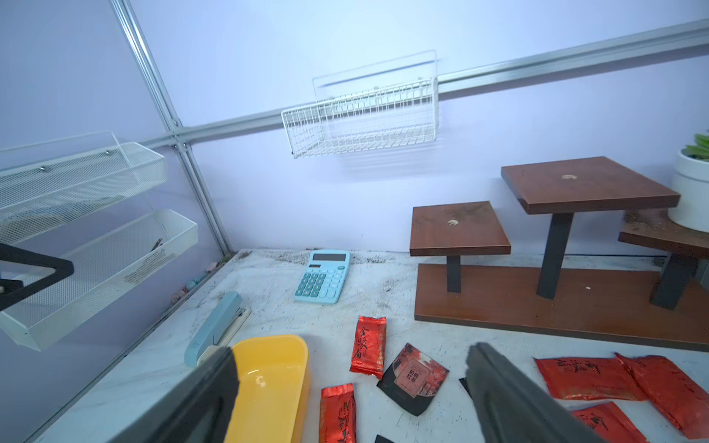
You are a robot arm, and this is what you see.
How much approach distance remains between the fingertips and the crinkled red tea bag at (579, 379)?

0.154 metres

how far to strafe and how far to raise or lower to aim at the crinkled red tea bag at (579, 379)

right by 0.317 metres, then down by 0.255 metres

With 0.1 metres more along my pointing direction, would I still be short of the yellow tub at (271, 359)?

yes

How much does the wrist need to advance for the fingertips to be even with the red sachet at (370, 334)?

0.251 metres

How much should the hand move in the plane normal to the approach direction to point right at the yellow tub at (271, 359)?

left by 0.149 metres, then down by 0.342 metres

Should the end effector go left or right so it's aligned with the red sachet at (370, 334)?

right

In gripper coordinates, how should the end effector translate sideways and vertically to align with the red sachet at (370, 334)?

right by 0.034 metres, then down by 0.292 metres

